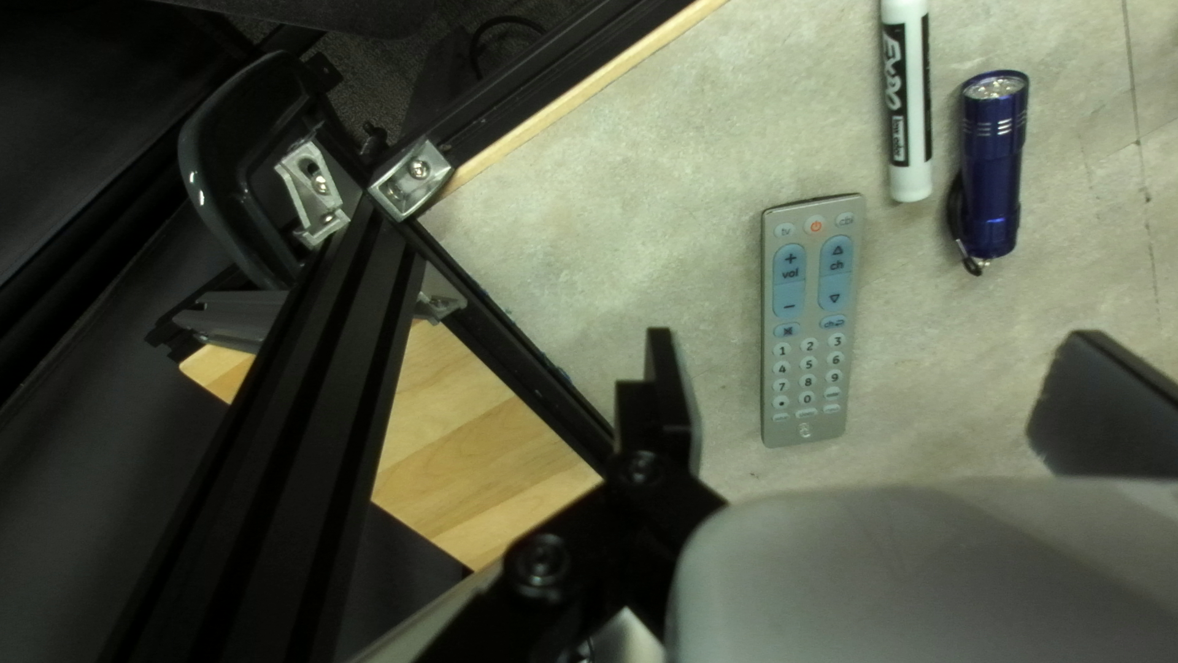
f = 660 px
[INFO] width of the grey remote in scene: 0.049 m
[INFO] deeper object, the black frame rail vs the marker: the marker
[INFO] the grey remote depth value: 0.335 m
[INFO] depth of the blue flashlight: 0.297 m
